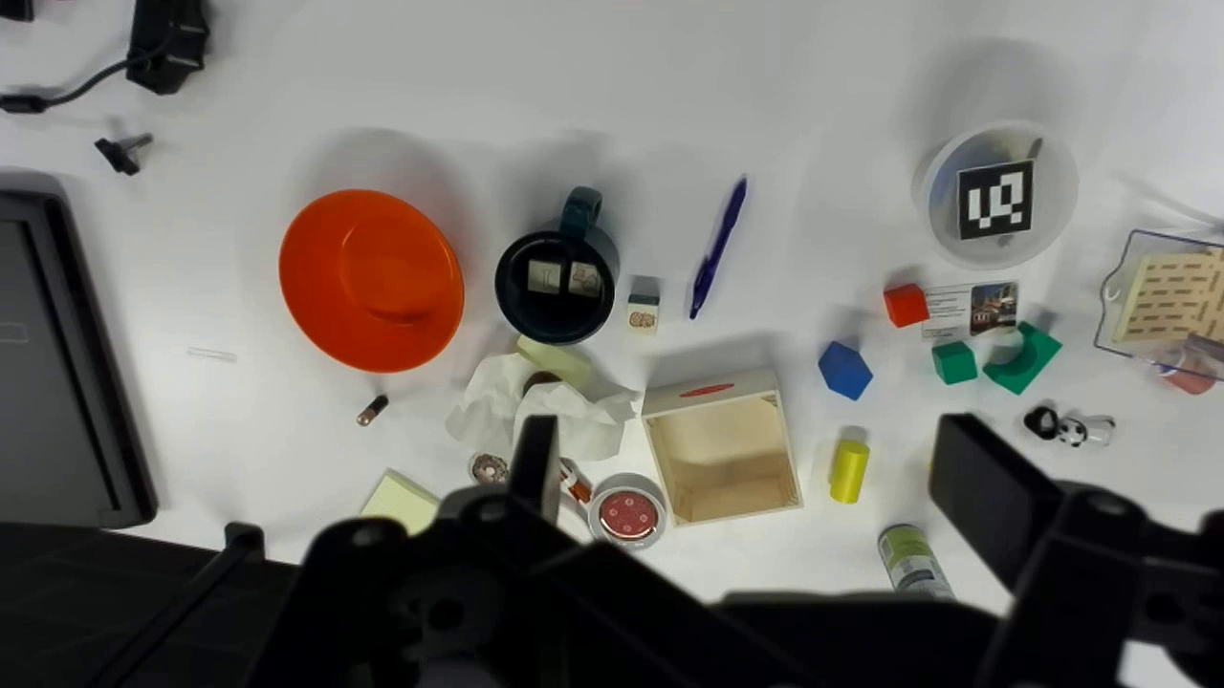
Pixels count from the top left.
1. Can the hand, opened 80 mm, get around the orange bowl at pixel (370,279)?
no
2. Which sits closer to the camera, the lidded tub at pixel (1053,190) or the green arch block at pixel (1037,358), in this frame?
the lidded tub
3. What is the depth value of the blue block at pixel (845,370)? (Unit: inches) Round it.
roughly 25 in
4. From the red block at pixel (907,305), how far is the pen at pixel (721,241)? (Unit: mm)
roughly 178 mm
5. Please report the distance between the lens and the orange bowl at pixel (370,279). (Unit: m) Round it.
roughly 0.71 m
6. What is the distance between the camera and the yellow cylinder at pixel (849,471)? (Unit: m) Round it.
roughly 0.71 m
